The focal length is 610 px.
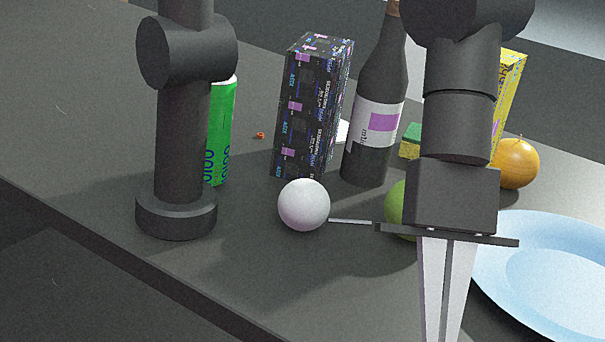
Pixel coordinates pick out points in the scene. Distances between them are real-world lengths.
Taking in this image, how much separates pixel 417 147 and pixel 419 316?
0.337 m

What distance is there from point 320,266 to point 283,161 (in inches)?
7.04

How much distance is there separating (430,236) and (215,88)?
0.334 metres

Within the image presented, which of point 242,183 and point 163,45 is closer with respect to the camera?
point 163,45

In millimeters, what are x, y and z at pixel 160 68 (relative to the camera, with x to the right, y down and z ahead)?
(-123, -89, 526)

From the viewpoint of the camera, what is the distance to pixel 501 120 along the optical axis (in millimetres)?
723

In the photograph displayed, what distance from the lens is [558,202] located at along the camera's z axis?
812mm

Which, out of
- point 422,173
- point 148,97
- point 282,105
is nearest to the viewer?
point 422,173

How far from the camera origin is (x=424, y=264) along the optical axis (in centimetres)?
39.2

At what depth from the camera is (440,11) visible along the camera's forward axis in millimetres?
398

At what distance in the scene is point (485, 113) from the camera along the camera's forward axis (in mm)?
392

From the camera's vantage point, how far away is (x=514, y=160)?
786 mm

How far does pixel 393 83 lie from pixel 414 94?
1686 millimetres

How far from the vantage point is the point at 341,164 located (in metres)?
0.781

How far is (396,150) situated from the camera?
2.894 feet

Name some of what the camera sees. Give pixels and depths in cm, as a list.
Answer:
- box (310, 105): 70.4 cm
- bottle (377, 106): 71.5 cm
- ball (304, 204): 62.3 cm

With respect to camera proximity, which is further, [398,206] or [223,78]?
[398,206]

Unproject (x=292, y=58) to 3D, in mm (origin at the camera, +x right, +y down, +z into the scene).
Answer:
(-12, -127, 685)
